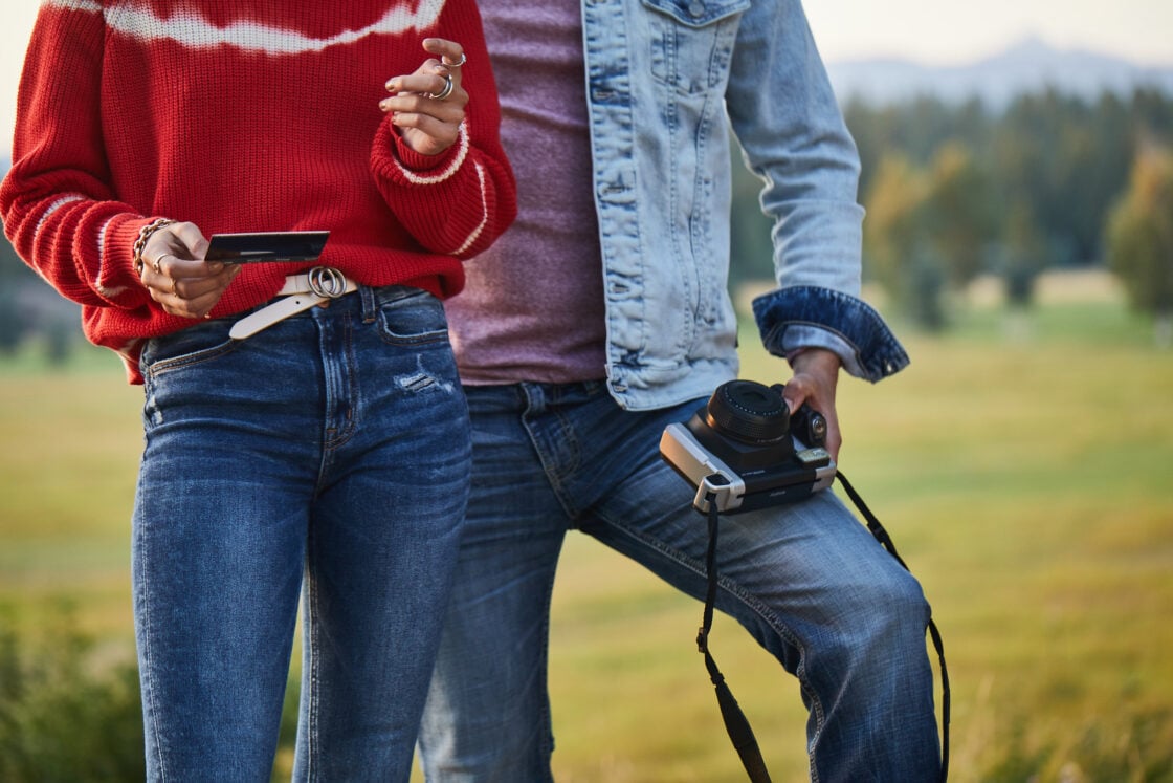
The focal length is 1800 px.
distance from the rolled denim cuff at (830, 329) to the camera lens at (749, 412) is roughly 0.2 meters
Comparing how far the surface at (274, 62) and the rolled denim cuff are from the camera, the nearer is the surface at (274, 62).
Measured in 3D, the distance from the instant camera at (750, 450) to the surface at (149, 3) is 0.6 meters.
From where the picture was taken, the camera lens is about 1.6 meters away.
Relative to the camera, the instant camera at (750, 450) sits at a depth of 1.6 meters.
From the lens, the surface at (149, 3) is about 1.4 meters away.
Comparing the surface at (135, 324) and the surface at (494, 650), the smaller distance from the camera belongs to the surface at (135, 324).
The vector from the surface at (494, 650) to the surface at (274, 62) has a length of 0.6 meters.
